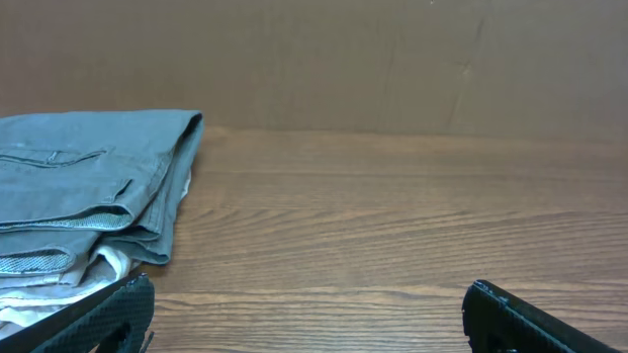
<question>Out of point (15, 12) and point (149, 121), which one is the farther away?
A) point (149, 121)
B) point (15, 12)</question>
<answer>B</answer>
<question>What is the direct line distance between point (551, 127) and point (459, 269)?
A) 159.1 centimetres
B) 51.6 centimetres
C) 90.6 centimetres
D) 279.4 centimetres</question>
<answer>B</answer>
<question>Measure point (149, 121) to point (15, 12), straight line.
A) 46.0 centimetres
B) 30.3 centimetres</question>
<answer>B</answer>
